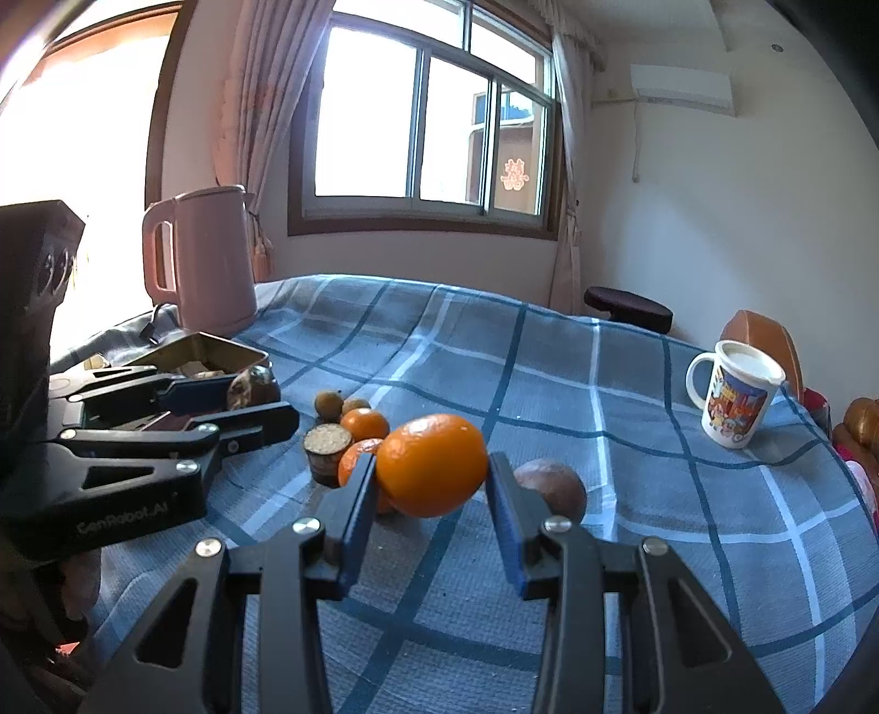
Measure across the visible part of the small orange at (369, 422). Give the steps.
Real size ≈ 3.1 cm
Edge pixels: (343, 427), (387, 420)
Apparent size = √((387 - 343)² + (427 - 420)²) = 45 px
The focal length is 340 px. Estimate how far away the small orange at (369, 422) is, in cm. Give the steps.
Depth = focal length · real size / apparent size = 340 · 3.1 / 45 = 23.4 cm
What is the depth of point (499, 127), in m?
1.514
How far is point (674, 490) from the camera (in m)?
0.209
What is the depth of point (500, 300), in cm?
44.4
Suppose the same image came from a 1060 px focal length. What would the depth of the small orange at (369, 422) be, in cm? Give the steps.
Depth = focal length · real size / apparent size = 1060 · 3.1 / 45 = 73.0 cm
